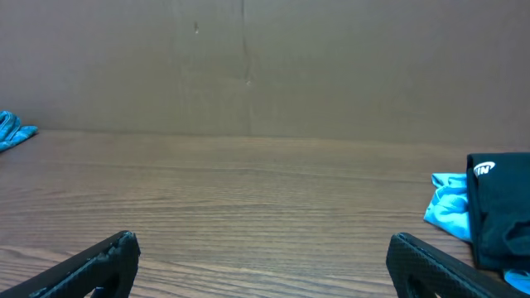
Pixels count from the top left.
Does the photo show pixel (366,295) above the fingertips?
Nope.

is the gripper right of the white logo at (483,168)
Nope.

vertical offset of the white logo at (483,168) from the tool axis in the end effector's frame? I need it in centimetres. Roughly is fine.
down: 10

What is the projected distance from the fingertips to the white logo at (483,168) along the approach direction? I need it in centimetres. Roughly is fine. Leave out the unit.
24

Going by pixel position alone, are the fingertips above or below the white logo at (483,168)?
Below.

